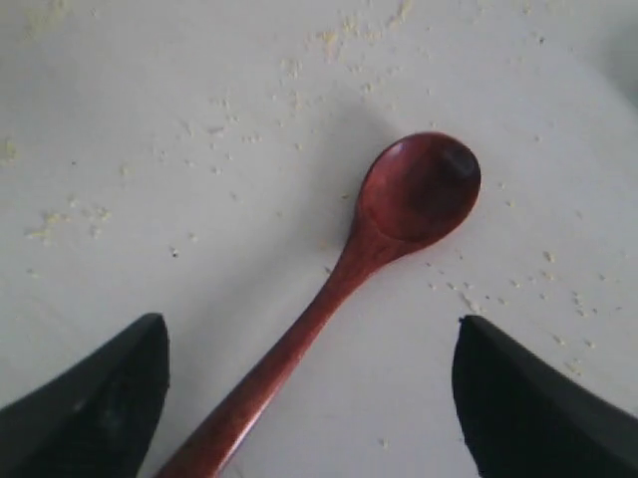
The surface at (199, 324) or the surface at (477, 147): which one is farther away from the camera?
The surface at (477, 147) is the more distant one.
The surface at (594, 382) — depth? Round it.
Somewhere near 18 cm.
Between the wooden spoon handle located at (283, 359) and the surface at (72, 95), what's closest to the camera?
The wooden spoon handle located at (283, 359) is closest.
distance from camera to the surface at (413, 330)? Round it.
18 cm, roughly.
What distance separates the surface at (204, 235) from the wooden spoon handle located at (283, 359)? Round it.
Around 6 cm, point to point.
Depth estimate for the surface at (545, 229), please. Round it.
Depth: 20 cm.
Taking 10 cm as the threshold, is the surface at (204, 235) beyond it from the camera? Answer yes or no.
yes
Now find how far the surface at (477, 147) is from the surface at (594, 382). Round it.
Straight line: 10 cm.
